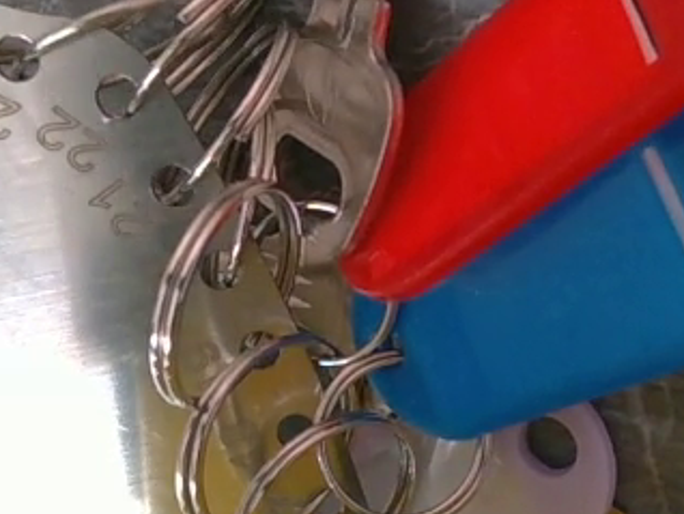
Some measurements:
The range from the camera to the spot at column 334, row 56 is 3 in.
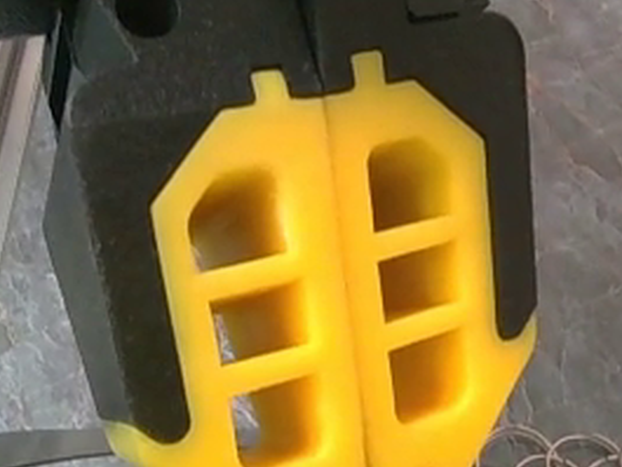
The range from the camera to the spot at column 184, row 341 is 4 in.
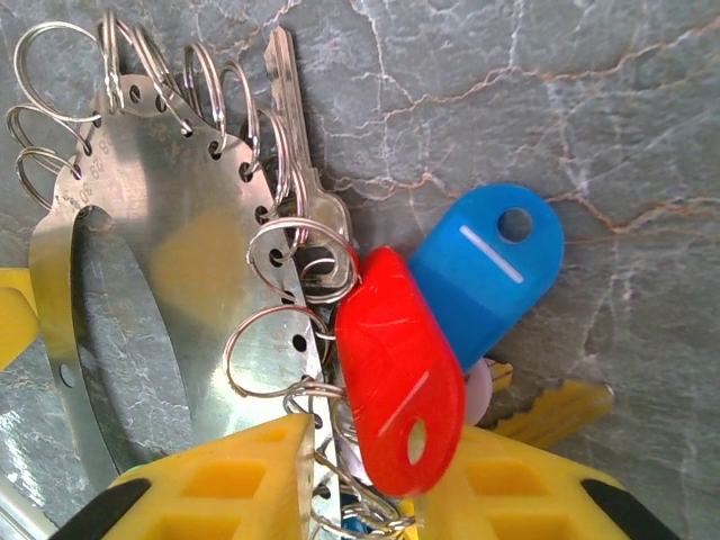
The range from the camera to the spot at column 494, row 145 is 3 in.
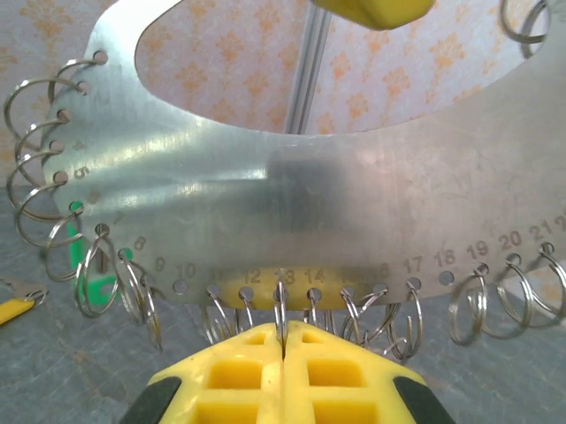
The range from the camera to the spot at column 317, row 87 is 30 in.
